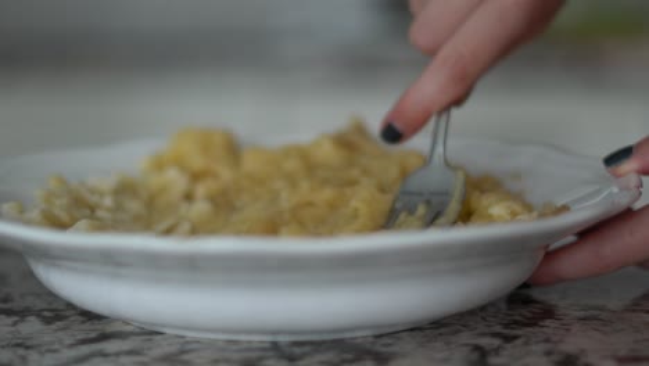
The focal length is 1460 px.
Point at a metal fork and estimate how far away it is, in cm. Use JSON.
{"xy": [430, 187], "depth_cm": 55.6}
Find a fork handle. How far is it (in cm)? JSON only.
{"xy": [440, 139], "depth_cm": 57.3}
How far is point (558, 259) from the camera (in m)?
0.534
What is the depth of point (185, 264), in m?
0.446
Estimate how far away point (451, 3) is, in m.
0.572
